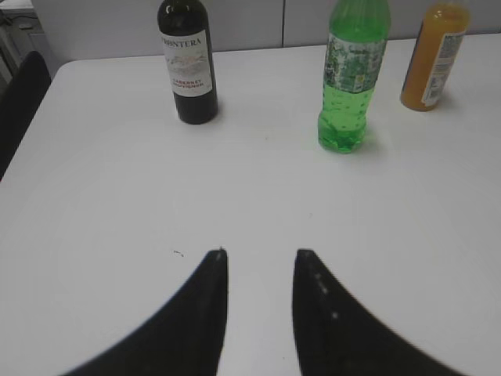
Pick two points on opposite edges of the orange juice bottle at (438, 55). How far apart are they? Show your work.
Physical size ≈ 5.2 cm
Edges: (416, 46), (453, 61)
Size in the image = √((453 - 416)² + (61 - 46)²) = 40 px
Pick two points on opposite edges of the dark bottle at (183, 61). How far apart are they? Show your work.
Physical size ≈ 5.8 cm
Edges: (166, 63), (212, 58)
Size in the image = √((212 - 166)² + (63 - 58)²) = 46 px
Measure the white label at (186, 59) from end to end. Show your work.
Physical size ≈ 8.1 cm
Edges: (183, 36), (191, 96)
Size in the image = √((191 - 183)² + (96 - 36)²) = 61 px
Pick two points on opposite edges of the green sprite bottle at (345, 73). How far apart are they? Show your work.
Physical size ≈ 5.7 cm
Edges: (324, 71), (376, 78)
Size in the image = √((376 - 324)² + (78 - 71)²) = 52 px
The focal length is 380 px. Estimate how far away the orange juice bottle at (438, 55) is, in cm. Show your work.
Depth = focal length · physical size / size in the image = 380 · 5.2 / 40 = 49.4 cm
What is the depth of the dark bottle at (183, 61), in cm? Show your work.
Depth = focal length · physical size / size in the image = 380 · 5.8 / 46 = 47.9 cm
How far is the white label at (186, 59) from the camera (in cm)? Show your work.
Depth = focal length · physical size / size in the image = 380 · 8.1 / 61 = 50.5 cm
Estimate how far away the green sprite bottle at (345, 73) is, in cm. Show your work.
Depth = focal length · physical size / size in the image = 380 · 5.7 / 52 = 41.7 cm
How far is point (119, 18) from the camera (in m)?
0.64
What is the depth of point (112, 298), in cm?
37.2
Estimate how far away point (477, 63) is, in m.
0.67
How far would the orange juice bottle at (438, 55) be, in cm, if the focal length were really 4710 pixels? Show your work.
Depth = focal length · physical size / size in the image = 4710 · 5.2 / 40 = 612.3 cm
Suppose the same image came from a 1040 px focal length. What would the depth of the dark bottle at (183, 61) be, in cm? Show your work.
Depth = focal length · physical size / size in the image = 1040 · 5.8 / 46 = 131.1 cm
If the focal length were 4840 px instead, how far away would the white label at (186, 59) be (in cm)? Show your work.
Depth = focal length · physical size / size in the image = 4840 · 8.1 / 61 = 642.7 cm
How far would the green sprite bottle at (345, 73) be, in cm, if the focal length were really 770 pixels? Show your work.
Depth = focal length · physical size / size in the image = 770 · 5.7 / 52 = 84.4 cm
